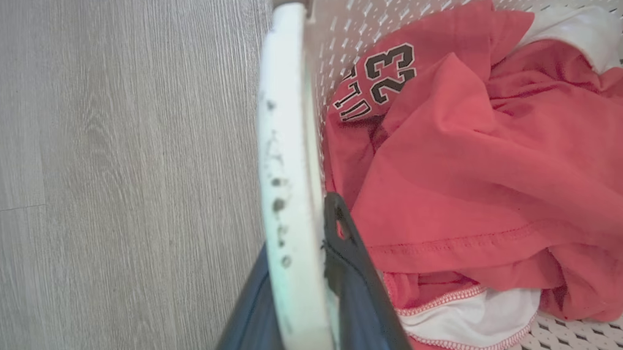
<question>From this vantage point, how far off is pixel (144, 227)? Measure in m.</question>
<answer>0.370</answer>
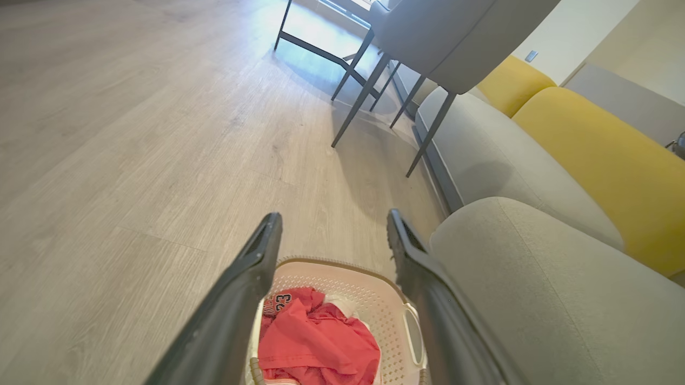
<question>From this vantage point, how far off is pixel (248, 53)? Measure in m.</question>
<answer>1.370</answer>
